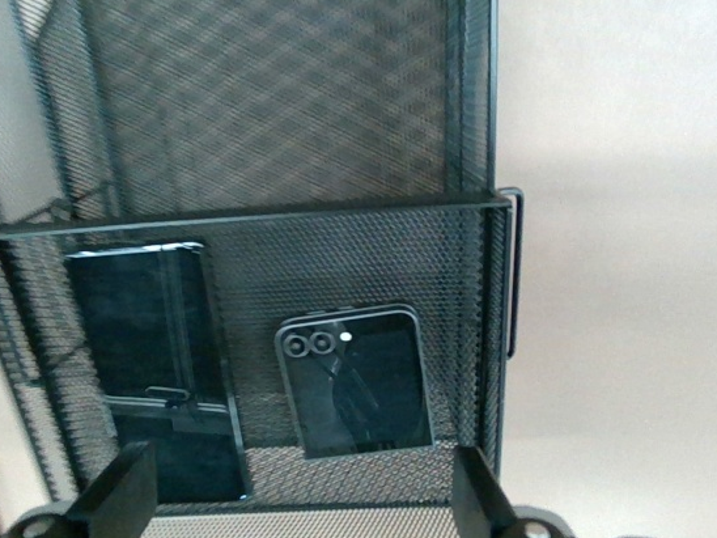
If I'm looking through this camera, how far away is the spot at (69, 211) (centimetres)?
Depth: 30.3 centimetres.
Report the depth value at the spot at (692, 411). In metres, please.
Roughly 0.436 metres from the viewpoint.
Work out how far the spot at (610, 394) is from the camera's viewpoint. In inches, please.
Looks like 16.9 inches.
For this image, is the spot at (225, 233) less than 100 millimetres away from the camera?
No
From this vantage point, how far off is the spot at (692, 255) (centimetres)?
Looks like 38.9 centimetres.
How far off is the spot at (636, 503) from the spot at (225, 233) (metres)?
~0.458 metres
